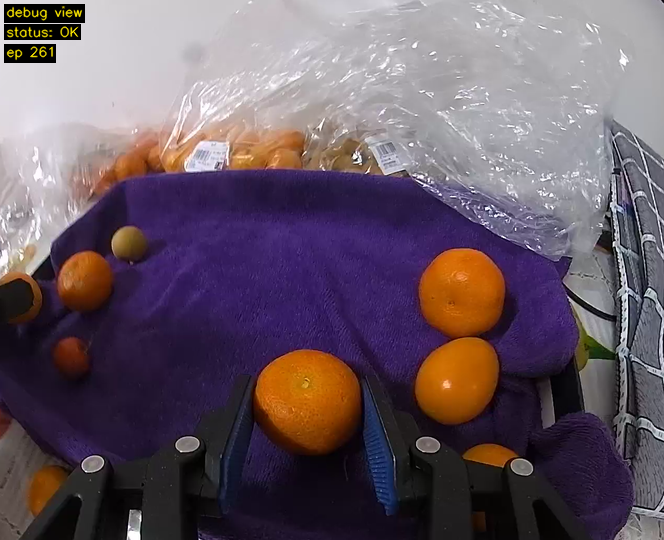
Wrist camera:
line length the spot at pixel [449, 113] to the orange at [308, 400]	222 millimeters
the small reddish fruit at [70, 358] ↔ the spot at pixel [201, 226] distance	139 millimeters
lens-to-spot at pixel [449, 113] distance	213 millimeters
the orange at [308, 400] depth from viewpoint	97 millimeters
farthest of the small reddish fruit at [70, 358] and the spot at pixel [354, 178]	The spot at pixel [354, 178]
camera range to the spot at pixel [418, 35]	201 millimeters
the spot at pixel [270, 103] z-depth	295 millimeters
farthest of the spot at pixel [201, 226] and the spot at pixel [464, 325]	The spot at pixel [201, 226]
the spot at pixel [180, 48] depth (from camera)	315 millimeters
